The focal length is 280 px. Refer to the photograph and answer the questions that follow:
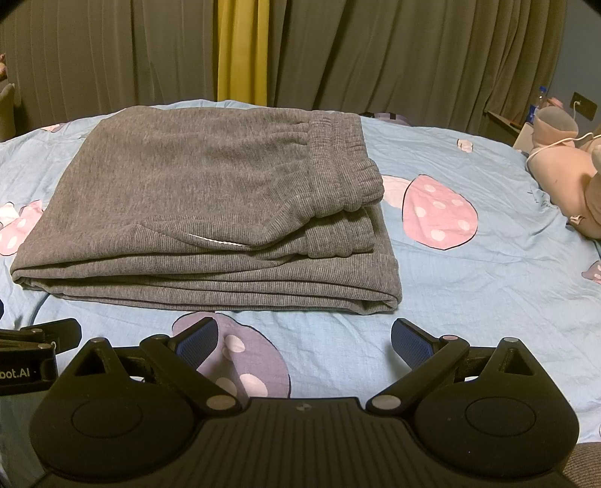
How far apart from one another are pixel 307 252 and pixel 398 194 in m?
0.169

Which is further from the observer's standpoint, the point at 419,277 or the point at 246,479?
the point at 419,277

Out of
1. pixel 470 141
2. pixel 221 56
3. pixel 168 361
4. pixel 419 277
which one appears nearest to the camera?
pixel 168 361

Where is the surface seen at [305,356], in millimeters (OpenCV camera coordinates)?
(1, 60, 164)

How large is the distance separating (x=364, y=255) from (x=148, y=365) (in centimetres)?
15.2

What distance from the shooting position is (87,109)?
89.4 cm

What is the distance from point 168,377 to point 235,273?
0.108 metres

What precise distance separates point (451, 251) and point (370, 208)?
0.341 ft

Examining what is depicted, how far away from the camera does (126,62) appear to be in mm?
785

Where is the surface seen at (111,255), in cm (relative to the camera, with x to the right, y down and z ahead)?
(-12.3, -0.2, 14.8)

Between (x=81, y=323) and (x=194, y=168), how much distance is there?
0.167m

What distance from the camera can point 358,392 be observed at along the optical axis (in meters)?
0.152

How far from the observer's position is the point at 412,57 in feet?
2.737

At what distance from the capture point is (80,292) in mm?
160

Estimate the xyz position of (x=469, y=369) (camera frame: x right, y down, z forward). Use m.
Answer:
(0.056, 0.038, 0.077)

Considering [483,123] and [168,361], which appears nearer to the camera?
[168,361]

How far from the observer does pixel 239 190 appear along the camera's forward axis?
216 mm

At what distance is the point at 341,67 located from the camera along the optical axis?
908 mm

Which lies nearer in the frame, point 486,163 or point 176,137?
point 176,137

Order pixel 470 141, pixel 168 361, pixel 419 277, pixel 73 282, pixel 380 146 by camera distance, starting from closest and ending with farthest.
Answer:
pixel 168 361, pixel 73 282, pixel 419 277, pixel 380 146, pixel 470 141

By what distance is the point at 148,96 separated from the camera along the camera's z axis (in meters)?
0.928

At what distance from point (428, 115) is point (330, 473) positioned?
1277 mm

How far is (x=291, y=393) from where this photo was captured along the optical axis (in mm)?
145
